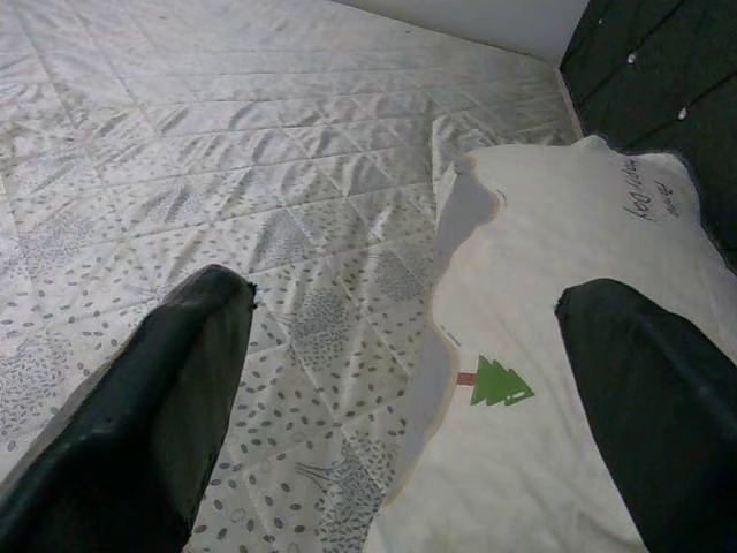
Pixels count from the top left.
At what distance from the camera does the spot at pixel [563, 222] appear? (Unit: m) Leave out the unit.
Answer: 0.447
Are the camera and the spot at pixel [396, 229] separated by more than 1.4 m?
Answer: no
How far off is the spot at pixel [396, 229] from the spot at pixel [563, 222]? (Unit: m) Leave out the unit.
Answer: 0.253
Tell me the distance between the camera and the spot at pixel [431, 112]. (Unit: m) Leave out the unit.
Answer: 0.929
